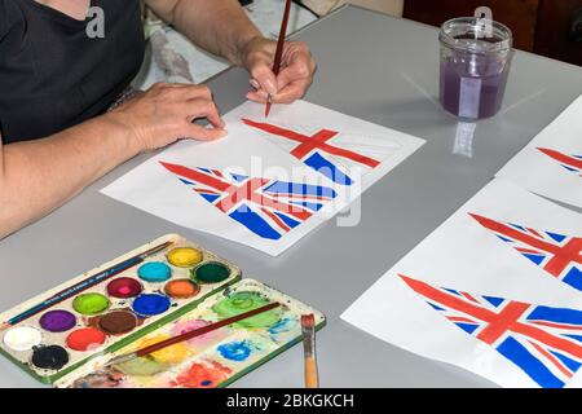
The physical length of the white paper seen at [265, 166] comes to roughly 0.3m.
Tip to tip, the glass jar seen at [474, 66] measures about 0.1m.
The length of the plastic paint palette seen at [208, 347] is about 0.2m.
